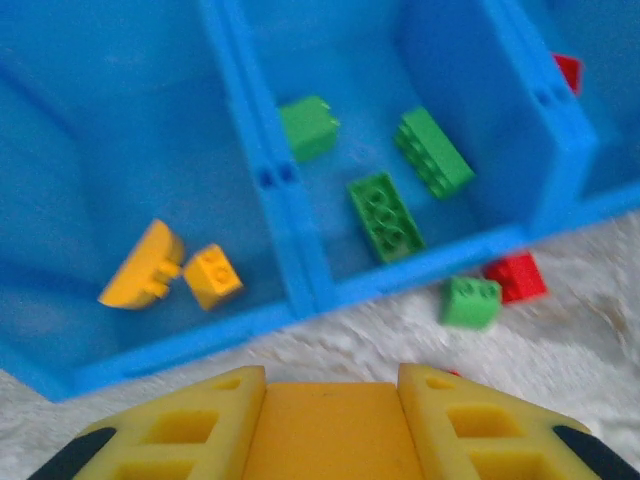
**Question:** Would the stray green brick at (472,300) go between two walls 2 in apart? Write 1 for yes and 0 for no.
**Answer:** 1

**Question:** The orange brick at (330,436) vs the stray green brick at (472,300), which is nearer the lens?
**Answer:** The orange brick

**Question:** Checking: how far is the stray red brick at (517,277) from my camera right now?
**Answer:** 26.3 cm

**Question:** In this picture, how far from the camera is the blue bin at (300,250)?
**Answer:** 19.1 cm

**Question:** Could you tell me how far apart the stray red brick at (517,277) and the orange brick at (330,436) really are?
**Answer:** 23.0 cm

